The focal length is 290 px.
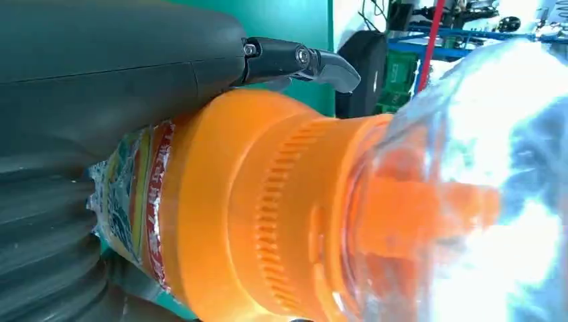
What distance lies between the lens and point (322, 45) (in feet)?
2.40

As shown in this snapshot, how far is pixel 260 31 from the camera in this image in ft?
1.67

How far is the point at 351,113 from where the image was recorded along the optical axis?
0.91 m
